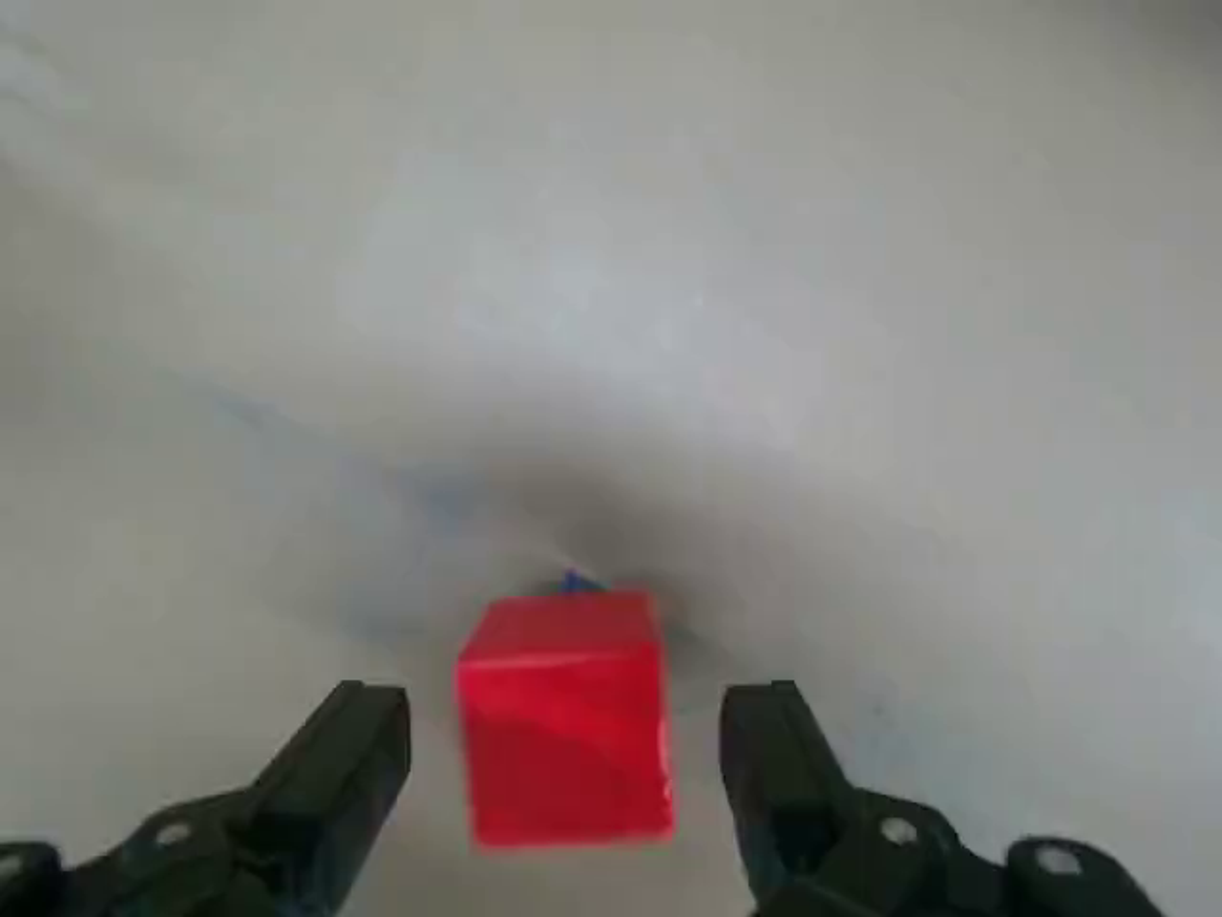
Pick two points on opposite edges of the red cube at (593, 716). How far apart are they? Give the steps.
Real size ≈ 4.7 cm
Edges: (465, 725), (663, 712)
Apparent size = √((663 − 465)² + (725 − 712)²) = 198 px
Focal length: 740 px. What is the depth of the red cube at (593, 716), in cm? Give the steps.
Distance = focal length × real size / apparent size = 740 × 4.7 / 198 = 17.6 cm
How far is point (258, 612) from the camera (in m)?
0.278
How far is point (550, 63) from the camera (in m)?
0.259
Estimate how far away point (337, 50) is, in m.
0.259
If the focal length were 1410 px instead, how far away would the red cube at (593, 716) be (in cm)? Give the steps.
Distance = focal length × real size / apparent size = 1410 × 4.7 / 198 = 33.5 cm
